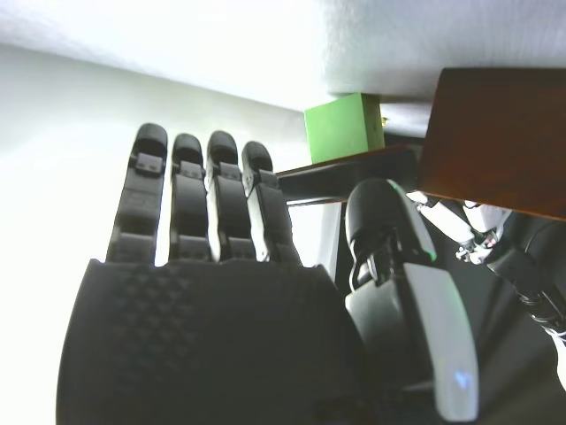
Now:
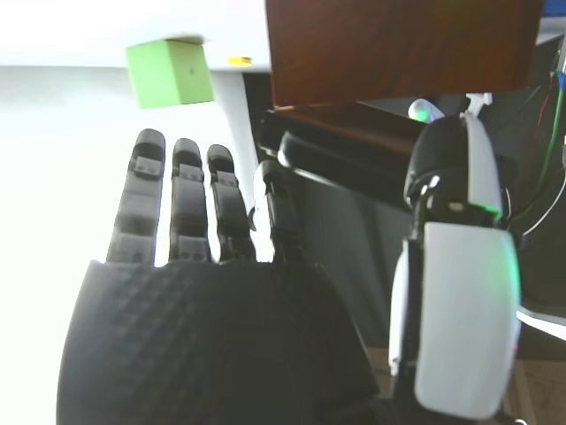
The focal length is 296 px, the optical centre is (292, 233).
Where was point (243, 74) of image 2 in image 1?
hidden
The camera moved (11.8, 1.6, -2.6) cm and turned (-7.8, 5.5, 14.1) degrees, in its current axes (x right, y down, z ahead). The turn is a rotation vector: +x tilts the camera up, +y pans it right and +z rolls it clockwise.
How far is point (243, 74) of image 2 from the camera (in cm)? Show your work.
In image 1: hidden, so can't triangulate
Depth by eye ≈ 69.2 cm
